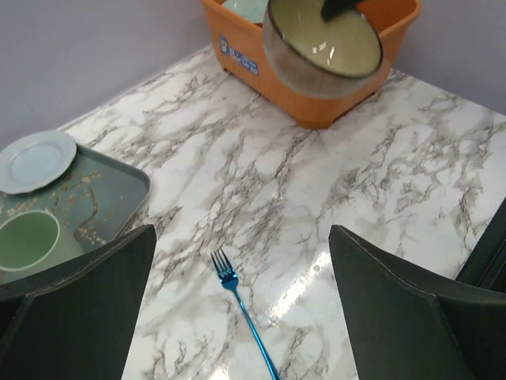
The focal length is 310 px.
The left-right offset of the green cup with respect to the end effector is 28.4 centimetres to the left.
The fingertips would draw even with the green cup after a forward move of 12.9 centimetres.
